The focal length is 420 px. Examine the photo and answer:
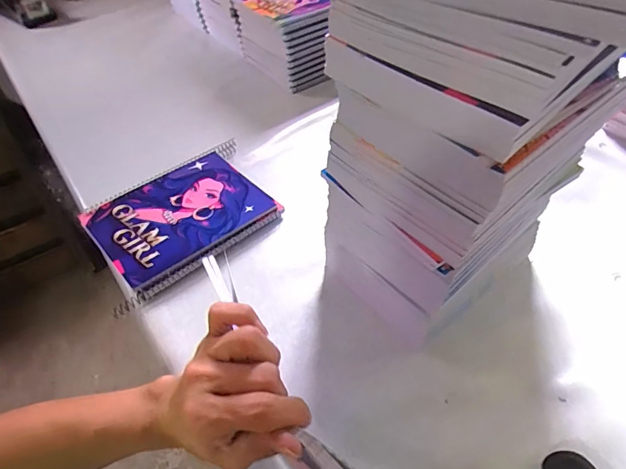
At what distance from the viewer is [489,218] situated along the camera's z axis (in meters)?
0.279

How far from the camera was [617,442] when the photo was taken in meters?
0.358

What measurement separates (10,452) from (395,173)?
33.9 centimetres

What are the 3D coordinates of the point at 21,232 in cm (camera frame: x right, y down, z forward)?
(-91.9, -0.7, 132.0)

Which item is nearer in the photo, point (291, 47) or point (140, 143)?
point (291, 47)

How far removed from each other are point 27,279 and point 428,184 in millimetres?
1468

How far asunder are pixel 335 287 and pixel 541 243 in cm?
25.6

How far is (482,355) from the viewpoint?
0.415 m

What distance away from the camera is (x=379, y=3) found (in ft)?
0.818

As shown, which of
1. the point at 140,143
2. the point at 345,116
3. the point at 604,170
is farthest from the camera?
the point at 140,143

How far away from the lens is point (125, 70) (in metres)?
0.967

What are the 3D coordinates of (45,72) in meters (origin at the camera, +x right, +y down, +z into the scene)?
(-0.644, -0.389, 1.010)

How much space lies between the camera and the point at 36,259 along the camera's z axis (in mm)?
1351

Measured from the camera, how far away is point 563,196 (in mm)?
546

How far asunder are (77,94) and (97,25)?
229 mm

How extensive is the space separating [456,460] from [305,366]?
153mm

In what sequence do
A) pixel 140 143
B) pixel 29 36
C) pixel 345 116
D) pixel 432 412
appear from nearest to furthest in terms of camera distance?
pixel 345 116, pixel 432 412, pixel 29 36, pixel 140 143

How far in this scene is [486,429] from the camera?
37.1cm

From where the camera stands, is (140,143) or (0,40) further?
(140,143)

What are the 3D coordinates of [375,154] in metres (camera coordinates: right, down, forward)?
(0.048, -0.062, 0.325)

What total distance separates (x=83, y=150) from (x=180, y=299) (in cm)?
93.7

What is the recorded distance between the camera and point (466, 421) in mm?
377

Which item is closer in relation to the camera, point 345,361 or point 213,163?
point 345,361
